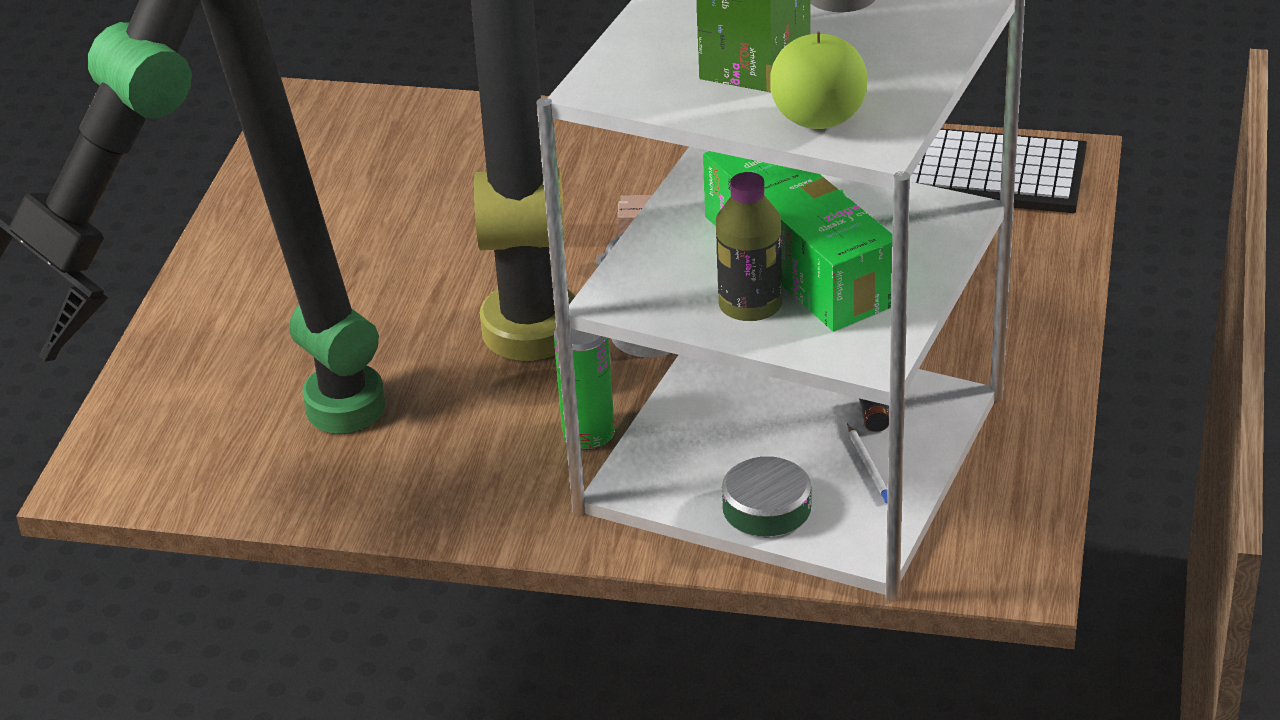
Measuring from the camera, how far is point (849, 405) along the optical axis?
249.8cm

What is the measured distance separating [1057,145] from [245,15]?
104.7 cm

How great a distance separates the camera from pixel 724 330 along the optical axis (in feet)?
7.322

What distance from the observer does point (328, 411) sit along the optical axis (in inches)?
98.57

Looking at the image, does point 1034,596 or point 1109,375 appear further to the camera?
point 1109,375

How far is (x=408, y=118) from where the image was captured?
9.783ft

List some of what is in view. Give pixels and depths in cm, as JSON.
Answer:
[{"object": "pen", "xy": [868, 463], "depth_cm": 241.5}]

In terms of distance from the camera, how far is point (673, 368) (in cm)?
255.8

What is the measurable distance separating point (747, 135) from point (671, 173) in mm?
372

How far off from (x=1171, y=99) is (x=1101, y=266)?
1.547 metres

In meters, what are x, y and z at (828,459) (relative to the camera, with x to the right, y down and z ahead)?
(0.185, 0.098, 2.435)

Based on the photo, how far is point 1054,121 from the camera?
410.9 centimetres

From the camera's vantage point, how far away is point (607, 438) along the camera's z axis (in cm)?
248.4

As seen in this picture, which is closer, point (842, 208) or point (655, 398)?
point (842, 208)

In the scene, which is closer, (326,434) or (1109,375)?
(326,434)

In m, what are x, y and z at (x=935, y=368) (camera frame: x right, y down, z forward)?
(0.305, 0.009, 2.561)

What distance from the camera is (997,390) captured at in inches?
98.55

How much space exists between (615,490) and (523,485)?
3.85 inches
